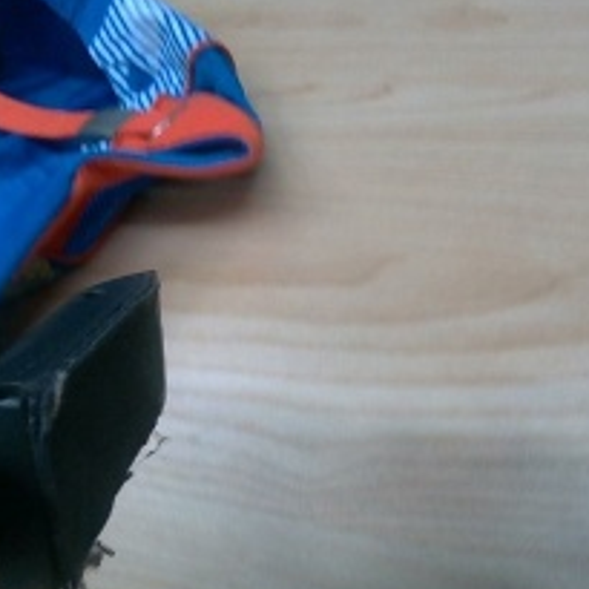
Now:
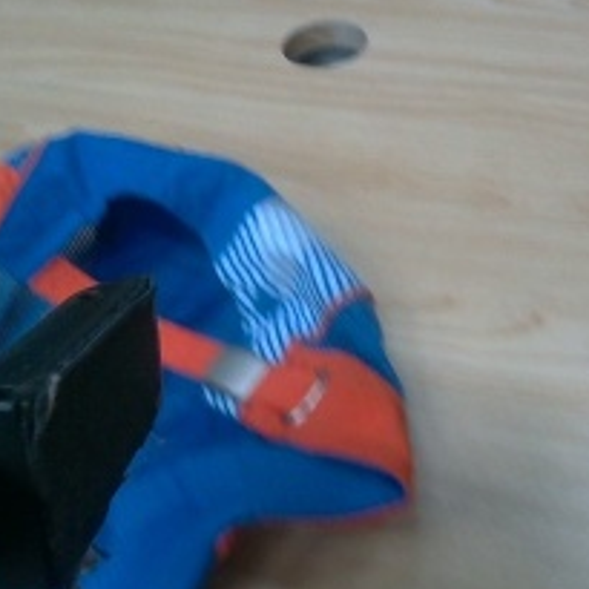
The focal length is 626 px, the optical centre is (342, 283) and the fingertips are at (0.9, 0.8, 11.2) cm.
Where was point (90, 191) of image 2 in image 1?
out of view
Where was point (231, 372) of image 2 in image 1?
[101, 124]
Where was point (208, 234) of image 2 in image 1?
[81, 24]
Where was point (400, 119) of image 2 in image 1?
out of view
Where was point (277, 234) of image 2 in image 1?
[140, 4]
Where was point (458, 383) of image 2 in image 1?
[318, 134]
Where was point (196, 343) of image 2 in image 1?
[73, 116]
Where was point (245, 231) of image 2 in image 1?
[113, 10]
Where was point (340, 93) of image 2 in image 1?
out of view
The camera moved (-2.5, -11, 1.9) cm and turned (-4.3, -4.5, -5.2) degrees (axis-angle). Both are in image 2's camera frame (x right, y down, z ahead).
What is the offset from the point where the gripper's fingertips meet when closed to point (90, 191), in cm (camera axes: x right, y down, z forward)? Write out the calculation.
Match in image 1: out of view, so can't triangulate
Depth ~ 22.7 cm
Right of the camera = (x - centre x) * depth / focal length = (90 - 342) * 22.7 / 626 = -9.1 cm
Down from the camera = (y - centre y) * depth / focal length = (191 - 283) * 22.7 / 626 = -3.3 cm
From the fingertips = (right, down, depth) - fingertips = (-9.1, -3.3, 22.7) - (0.9, 0.8, 11.2) = (-10.0, -4.1, 11.5) cm
If I closed now, would that point be between the fingertips? no
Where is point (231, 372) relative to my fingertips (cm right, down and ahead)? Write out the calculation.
Match in image 1: (101, 124)
Lens distortion: small
With the camera's turn undone = (101, 124) rotated by (4.3, 4.5, 5.2) degrees = (168, 59)
Shift in y = 59 - 372 = -313 px
Pixels from centre = 59 - 283 = -224 px
Depth = (focal length * move down - pixels from centre * move ahead) / shift = (626 * (-11) - (-224) * 1.9) / (-313) = (-6886 - (-425.6)) / (-313) = -6460.4 / (-313) = 20.6 cm
Right of the camera = (x - centre x) * depth / focal length = (231 - 342) * 20.6 / 626 = -3.7 cm
Down from the camera = (y - centre y) * depth / focal length = (372 - 283) * 20.6 / 626 = 2.9 cm
From the fingertips = (right, down, depth) - fingertips = (-3.7, 2.9, 20.6) - (0.9, 0.8, 11.2) = (-4.6, 2.1, 9.4) cm
If I closed now, would that point be between the fingertips? no
